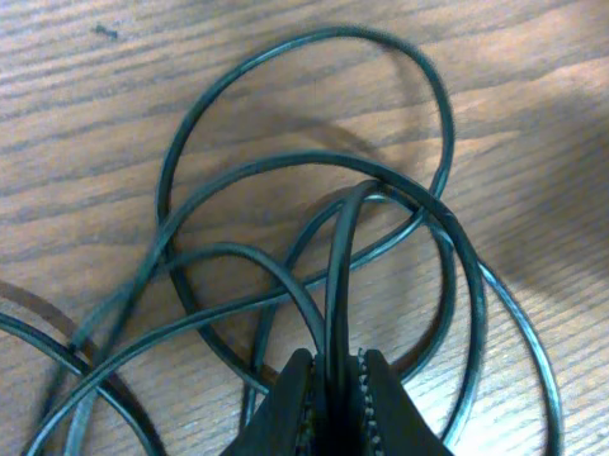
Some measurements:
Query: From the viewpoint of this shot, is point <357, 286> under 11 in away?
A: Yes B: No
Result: A: Yes
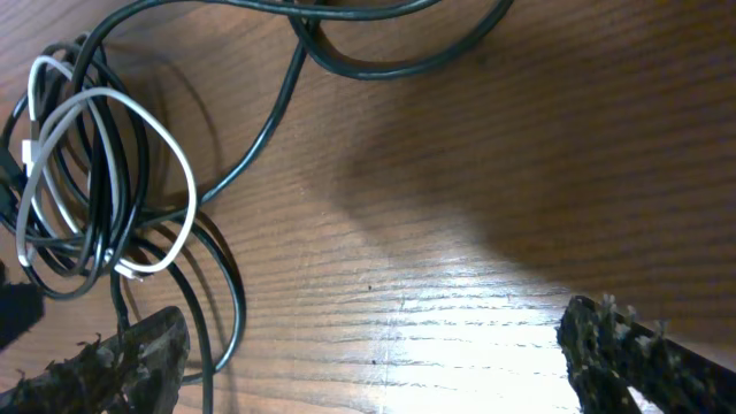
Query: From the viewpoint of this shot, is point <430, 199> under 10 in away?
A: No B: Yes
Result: B: Yes
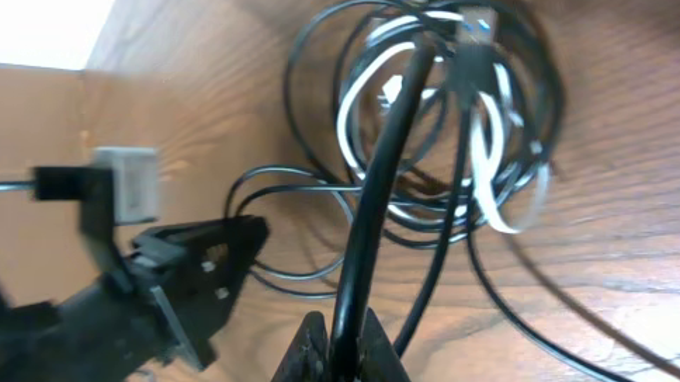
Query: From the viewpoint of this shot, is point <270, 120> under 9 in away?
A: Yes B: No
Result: B: No
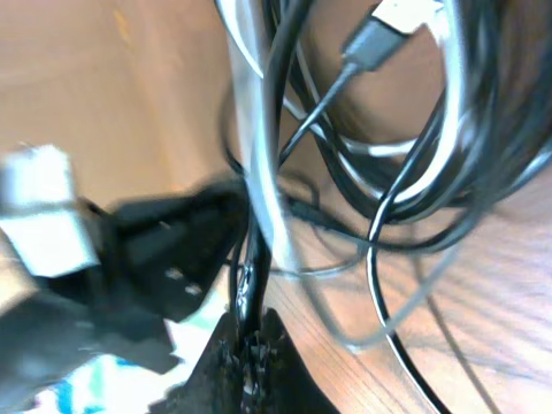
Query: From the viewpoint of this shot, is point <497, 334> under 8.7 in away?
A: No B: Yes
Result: B: Yes
